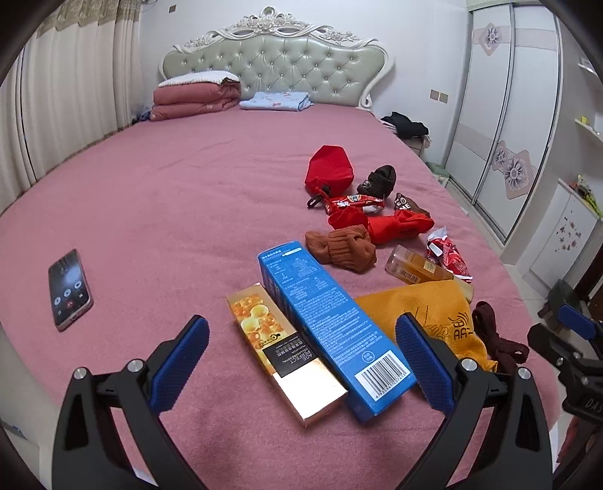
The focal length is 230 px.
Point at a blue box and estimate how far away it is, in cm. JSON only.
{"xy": [324, 324], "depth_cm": 16.4}
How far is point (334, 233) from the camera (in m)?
0.271
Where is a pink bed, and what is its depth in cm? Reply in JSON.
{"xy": [158, 196], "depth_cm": 38.9}
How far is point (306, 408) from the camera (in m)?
0.121
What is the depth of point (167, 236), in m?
0.300
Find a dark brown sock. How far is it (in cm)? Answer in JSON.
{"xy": [379, 181], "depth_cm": 38.7}
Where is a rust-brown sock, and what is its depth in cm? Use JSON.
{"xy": [343, 251], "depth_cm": 26.2}
